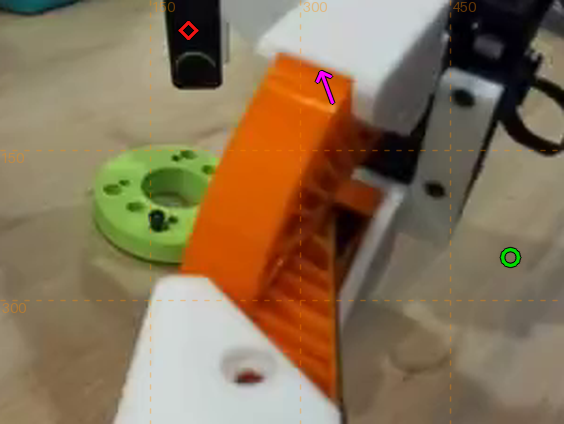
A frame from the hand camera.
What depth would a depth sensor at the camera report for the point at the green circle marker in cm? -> 44.9
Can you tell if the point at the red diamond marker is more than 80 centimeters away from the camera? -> No
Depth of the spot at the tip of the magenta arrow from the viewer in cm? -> 15.1
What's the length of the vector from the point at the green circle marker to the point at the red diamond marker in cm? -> 25.8
